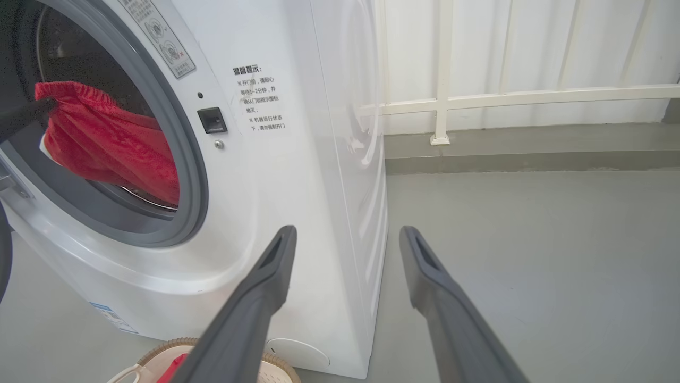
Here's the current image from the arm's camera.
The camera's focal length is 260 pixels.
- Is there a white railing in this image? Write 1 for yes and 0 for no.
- 1
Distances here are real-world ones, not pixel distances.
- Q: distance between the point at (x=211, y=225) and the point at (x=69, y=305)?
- Approx. 72.0 cm
